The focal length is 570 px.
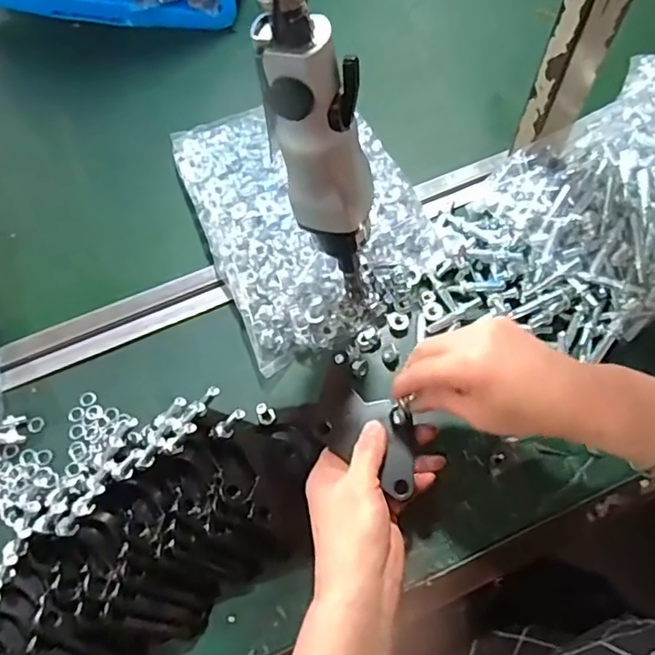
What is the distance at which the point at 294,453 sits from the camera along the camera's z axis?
45.0 cm

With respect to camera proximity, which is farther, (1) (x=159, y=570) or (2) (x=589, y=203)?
(2) (x=589, y=203)

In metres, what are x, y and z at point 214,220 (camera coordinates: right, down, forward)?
(-0.103, -0.097, 0.507)

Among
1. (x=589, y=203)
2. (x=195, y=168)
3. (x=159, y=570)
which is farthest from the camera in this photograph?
(x=195, y=168)

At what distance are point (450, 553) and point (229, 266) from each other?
0.285m

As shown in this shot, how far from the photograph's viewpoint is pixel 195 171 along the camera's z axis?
54.0 cm

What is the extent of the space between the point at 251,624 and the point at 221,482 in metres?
0.100

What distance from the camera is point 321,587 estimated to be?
0.357 meters

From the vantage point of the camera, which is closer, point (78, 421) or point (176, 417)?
point (176, 417)

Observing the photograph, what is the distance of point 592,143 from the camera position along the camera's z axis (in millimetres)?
494

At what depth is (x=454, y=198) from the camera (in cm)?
52.0

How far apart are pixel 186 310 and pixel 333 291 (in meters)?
0.133

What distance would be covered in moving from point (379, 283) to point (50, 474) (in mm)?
305

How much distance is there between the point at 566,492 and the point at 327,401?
7.65 inches

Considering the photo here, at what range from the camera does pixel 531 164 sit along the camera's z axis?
18.95 inches

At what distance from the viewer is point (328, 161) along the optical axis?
0.313 meters

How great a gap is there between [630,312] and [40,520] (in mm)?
462

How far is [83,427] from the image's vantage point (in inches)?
18.30

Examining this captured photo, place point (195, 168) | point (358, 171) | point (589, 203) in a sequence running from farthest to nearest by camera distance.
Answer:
point (195, 168), point (589, 203), point (358, 171)

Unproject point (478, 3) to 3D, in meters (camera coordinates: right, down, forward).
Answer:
(0.176, -0.376, 0.634)

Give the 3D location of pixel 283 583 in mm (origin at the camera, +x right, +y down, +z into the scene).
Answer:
(-32, 184, 419)

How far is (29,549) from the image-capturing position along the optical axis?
39.6cm

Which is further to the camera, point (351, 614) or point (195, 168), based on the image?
point (195, 168)
